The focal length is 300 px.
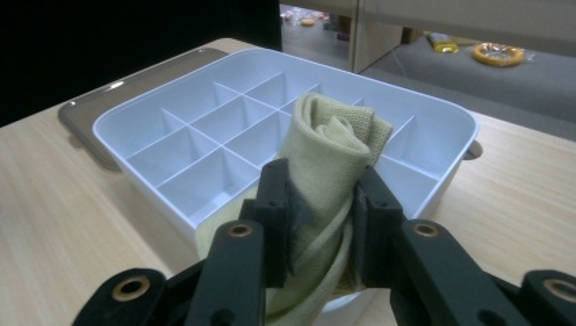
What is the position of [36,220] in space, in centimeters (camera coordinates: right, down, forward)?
(-26.8, 6.2, 31.3)

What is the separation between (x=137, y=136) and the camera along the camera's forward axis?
13.30 inches

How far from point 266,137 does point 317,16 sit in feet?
8.975

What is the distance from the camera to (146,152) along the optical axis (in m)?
0.298

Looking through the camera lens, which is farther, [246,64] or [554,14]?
[554,14]

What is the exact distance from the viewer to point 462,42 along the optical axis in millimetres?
2237

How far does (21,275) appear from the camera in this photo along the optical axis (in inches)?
10.50

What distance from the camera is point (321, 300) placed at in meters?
0.083

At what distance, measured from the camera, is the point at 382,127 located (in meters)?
0.100

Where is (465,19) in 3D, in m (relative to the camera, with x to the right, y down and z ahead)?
(0.854, -0.688, 1.406)

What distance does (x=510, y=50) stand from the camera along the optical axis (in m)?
2.035

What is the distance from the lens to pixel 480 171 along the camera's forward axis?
0.319 metres

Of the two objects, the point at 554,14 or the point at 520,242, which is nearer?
the point at 520,242

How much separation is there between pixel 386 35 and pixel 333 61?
1.258 ft

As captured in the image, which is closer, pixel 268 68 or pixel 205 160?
pixel 205 160

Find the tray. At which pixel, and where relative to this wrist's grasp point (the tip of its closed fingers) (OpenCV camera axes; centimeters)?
(136, 116), offset (-17.8, -5.9, 21.8)

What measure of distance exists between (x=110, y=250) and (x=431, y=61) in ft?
7.527

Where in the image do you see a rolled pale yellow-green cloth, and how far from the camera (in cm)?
(333,163), 8.2 cm

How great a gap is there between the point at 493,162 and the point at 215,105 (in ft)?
1.127
